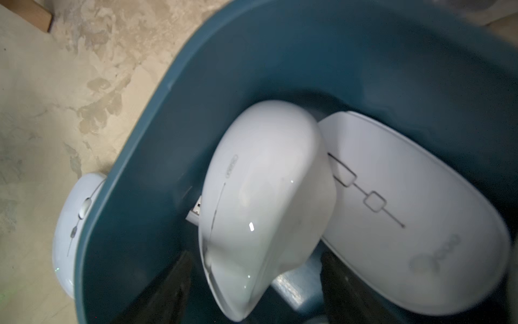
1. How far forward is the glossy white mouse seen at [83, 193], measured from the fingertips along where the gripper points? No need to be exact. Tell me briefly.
Approx. 55 millimetres.
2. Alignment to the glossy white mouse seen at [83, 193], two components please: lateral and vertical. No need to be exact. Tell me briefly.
That's 139 millimetres to the left and 1 millimetre up.
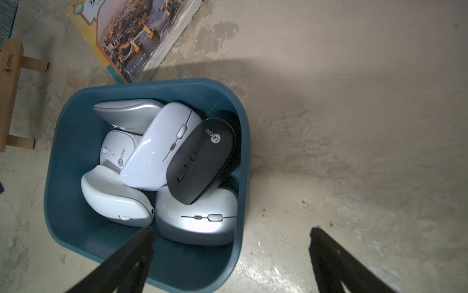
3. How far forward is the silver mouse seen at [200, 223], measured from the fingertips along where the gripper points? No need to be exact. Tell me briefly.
Approx. 55 millimetres.
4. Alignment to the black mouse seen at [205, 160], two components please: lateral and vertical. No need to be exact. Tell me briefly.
That's 26 millimetres to the left and 4 millimetres up.
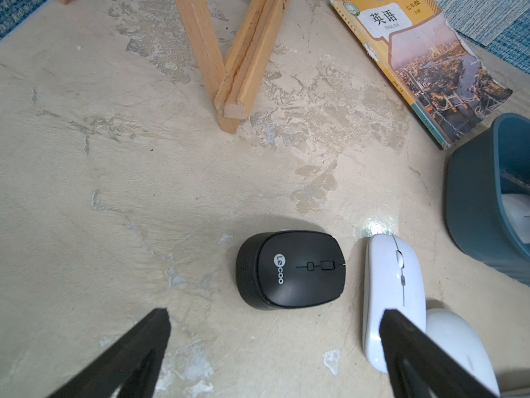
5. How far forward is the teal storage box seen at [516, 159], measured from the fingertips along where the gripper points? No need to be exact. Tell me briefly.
Approx. 205 millimetres.
